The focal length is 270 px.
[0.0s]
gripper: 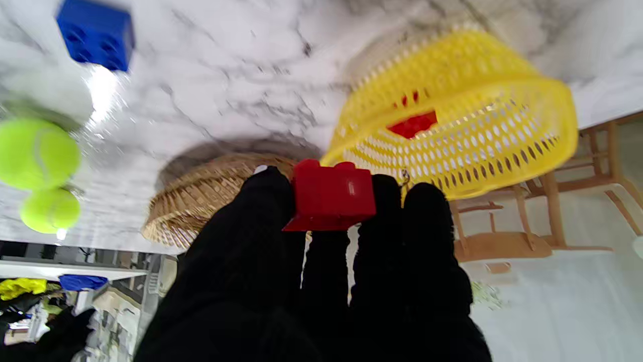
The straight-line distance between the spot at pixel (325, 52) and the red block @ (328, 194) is 12.8 cm.
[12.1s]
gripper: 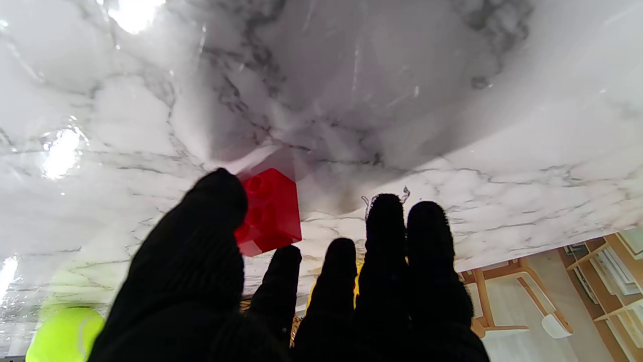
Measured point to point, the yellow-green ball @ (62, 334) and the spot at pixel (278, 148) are 35.2 cm apart.
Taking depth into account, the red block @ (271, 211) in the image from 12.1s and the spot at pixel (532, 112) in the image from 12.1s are 11.9 cm apart.
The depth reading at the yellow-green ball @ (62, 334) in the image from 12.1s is 28.9 cm.
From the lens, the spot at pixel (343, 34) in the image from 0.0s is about 17.9 cm away.
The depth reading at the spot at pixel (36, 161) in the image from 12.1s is 10.5 cm.
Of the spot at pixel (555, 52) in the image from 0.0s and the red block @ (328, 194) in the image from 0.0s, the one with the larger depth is the spot at pixel (555, 52) in the image from 0.0s.
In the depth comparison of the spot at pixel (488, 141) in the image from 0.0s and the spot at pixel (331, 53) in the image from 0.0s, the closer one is the spot at pixel (331, 53) in the image from 0.0s.
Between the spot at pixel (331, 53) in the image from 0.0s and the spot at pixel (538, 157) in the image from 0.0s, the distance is 18.6 cm.
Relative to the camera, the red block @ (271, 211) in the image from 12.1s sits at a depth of 11.2 cm.
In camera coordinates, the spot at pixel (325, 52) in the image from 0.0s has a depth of 19.3 cm.
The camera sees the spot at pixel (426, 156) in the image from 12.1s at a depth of 13.6 cm.
